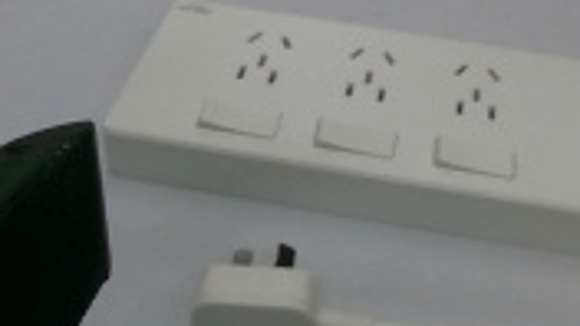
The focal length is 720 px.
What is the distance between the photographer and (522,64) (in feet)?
0.968

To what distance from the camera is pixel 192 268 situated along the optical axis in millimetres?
255

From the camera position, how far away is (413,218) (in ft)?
0.862

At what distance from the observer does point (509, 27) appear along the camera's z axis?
0.351 metres

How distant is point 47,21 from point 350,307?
0.206 m

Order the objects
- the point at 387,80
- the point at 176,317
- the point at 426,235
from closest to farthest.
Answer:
1. the point at 176,317
2. the point at 426,235
3. the point at 387,80

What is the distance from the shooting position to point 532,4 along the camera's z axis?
14.35 inches

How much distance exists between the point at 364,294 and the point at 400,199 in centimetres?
3.6

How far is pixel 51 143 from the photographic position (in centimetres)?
9.1

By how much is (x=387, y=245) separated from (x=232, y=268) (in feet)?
0.230

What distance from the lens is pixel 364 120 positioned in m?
0.270

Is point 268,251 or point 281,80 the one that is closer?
point 268,251

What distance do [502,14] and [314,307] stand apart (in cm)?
21.4

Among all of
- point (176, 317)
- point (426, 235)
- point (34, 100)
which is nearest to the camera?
point (176, 317)

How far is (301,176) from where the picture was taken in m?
0.259

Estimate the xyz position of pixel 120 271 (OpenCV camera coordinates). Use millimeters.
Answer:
(-58, 37, 254)

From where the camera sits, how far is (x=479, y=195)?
0.248 m

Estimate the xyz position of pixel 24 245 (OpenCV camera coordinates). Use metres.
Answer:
(-0.028, 0.009, 0.080)

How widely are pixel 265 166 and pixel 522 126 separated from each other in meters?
0.100

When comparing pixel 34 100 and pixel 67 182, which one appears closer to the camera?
pixel 67 182

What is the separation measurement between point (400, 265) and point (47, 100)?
0.164 meters

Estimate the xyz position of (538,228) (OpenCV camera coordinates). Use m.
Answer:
(0.089, 0.023, 0.253)

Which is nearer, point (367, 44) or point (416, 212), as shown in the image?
point (416, 212)
